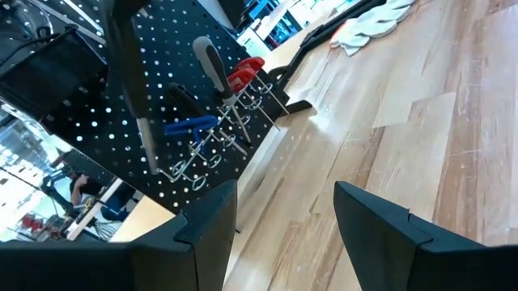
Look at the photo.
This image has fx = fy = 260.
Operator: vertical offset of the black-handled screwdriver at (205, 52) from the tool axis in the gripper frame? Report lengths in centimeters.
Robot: 5.6 up
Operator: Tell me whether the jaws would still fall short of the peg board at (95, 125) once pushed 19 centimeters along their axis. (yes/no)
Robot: Yes
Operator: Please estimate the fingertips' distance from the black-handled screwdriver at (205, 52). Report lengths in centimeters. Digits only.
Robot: 31.6
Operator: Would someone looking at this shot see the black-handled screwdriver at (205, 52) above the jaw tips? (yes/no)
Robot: Yes
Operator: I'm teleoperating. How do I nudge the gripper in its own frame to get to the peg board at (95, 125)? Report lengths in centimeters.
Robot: 22.9 left, 3.4 down, 23.4 forward
